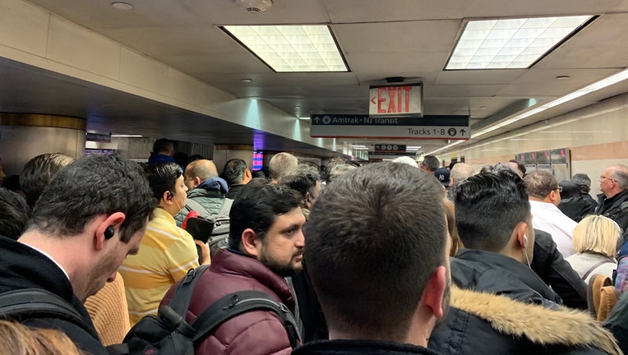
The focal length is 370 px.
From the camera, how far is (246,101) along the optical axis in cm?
674

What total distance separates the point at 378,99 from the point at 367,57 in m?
1.20

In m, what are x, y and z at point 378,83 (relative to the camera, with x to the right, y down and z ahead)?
(0.91, -1.33, 5.18)

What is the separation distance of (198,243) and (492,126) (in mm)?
10120

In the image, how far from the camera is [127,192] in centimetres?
118

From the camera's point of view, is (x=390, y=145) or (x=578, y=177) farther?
(x=390, y=145)

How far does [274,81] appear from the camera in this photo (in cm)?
539

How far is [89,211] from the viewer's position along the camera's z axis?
108 centimetres

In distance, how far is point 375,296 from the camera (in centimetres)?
69

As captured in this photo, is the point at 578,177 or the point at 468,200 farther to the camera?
the point at 578,177

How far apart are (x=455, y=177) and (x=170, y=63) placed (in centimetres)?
365

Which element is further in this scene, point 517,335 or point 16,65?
point 16,65

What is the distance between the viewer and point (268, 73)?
4914 mm

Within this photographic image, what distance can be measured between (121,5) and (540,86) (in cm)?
543

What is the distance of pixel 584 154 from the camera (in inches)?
292

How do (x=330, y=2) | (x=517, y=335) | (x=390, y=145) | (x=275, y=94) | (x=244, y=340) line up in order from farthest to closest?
(x=390, y=145) → (x=275, y=94) → (x=330, y=2) → (x=244, y=340) → (x=517, y=335)

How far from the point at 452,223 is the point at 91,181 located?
1.57 metres

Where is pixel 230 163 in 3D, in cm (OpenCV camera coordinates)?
(-89, -14, 391)

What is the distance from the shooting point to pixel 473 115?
8789 mm

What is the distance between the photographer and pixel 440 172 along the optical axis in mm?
6195

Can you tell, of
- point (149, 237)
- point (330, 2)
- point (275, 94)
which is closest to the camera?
point (149, 237)

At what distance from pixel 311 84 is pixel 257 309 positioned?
4735 mm

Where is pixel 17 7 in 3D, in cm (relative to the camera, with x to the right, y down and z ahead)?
(-221, -127, 274)
